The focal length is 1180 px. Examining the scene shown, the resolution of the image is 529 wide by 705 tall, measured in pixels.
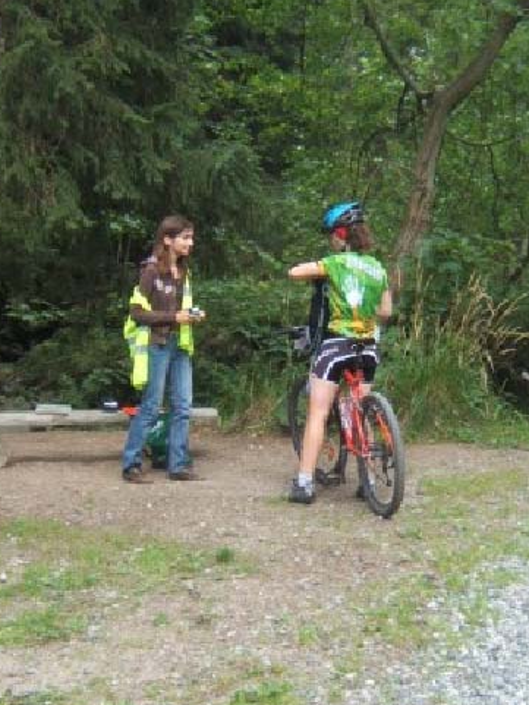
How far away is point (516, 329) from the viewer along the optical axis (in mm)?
11097

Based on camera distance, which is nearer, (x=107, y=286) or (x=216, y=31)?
(x=107, y=286)

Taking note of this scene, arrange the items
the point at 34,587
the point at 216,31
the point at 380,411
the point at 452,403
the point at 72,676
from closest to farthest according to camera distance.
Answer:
1. the point at 72,676
2. the point at 34,587
3. the point at 380,411
4. the point at 452,403
5. the point at 216,31

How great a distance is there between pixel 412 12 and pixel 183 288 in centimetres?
437

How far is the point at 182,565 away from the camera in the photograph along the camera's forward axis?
5908mm

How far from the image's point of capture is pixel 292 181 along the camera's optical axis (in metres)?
12.0

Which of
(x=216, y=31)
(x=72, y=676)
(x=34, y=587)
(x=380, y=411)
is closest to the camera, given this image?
(x=72, y=676)

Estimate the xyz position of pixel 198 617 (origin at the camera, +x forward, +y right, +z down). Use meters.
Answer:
(5.18, -0.28, 1.15)

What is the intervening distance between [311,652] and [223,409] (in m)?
5.11

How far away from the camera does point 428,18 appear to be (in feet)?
34.6

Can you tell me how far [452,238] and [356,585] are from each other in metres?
5.72

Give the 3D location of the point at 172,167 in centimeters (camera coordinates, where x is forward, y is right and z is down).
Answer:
(893, -70, -141)

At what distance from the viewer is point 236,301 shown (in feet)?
34.6

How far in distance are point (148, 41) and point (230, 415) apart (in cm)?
307

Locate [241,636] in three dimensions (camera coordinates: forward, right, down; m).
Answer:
(4.96, -0.10, 1.18)

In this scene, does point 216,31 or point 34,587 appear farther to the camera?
point 216,31

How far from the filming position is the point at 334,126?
11834mm

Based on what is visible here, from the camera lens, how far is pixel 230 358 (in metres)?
10.5

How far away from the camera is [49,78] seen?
25.8 feet

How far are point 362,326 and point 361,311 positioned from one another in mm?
102

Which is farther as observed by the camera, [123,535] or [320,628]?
[123,535]

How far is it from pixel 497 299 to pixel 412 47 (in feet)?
8.53

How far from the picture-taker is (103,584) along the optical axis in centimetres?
564
